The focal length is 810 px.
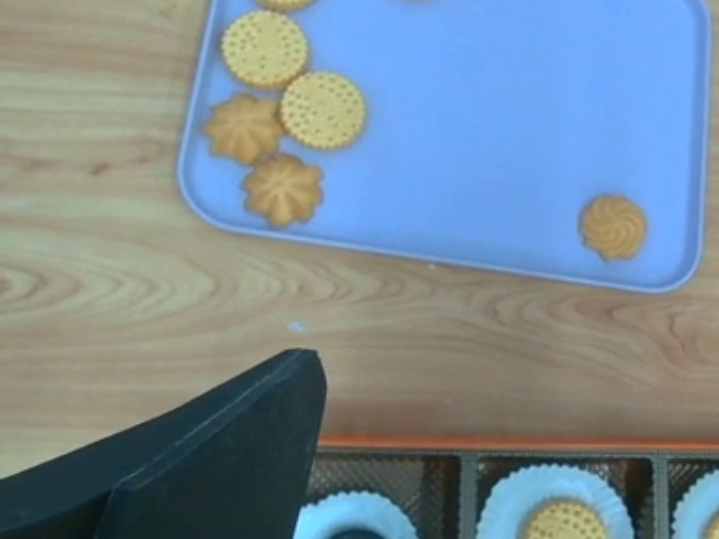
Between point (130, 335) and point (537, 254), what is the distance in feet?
0.747

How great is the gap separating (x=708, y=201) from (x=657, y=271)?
63mm

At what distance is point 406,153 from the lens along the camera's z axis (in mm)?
488

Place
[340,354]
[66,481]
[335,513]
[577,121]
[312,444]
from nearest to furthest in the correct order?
[66,481] < [312,444] < [335,513] < [340,354] < [577,121]

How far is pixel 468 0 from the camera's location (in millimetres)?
511

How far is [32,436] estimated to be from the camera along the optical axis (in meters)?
0.449

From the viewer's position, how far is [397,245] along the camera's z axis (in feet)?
1.561

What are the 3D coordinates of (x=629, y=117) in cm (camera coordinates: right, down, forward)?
(17.2, -9.8, 49.9)

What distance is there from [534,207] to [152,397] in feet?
0.774

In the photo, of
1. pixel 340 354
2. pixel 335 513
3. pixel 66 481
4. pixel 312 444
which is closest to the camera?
pixel 66 481

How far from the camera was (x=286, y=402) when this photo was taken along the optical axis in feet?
0.444

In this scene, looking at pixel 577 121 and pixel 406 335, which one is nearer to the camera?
pixel 406 335

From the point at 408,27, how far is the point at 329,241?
0.475 feet

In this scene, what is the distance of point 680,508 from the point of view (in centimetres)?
42.6

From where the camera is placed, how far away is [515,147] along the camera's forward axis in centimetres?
49.2

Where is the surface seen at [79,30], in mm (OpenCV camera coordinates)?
(-151, -133, 497)

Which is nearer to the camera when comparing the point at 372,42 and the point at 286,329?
the point at 286,329

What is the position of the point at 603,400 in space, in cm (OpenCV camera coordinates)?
(14.3, 7.8, 46.1)

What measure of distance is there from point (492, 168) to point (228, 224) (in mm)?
155

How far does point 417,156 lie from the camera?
487 millimetres

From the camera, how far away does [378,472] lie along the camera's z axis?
1.447ft

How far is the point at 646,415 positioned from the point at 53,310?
1.084 ft
